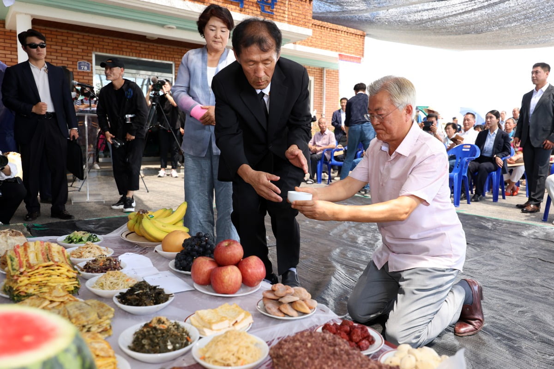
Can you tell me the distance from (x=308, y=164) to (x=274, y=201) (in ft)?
1.15

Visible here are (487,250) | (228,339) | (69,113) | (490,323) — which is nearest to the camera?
(228,339)

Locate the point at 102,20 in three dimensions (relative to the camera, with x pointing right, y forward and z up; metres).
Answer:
(-3.73, 8.91, 3.50)

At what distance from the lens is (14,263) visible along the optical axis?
1.54 metres

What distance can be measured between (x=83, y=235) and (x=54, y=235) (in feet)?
6.49

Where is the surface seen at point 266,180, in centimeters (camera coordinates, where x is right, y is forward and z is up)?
(-5, 217, 2)

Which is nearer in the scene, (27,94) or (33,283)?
(33,283)

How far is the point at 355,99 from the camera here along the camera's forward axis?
777 centimetres

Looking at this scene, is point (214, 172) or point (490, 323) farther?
point (214, 172)

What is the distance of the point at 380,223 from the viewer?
230 centimetres

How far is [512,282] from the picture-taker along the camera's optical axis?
315 centimetres

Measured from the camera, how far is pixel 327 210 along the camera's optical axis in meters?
1.79

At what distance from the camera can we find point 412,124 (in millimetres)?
2070

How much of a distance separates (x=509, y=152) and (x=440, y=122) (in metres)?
2.29

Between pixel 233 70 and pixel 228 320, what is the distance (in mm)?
1579

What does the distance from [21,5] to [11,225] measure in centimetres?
637

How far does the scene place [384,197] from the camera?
2.22 m

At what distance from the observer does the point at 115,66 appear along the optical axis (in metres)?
5.28

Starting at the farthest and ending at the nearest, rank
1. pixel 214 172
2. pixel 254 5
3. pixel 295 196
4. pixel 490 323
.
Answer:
1. pixel 254 5
2. pixel 214 172
3. pixel 490 323
4. pixel 295 196

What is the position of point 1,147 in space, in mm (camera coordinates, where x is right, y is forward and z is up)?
(-3393, 5133, 457)

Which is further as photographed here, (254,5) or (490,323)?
(254,5)

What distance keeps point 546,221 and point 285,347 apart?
5.88m

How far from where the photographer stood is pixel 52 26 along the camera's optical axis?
9641 millimetres
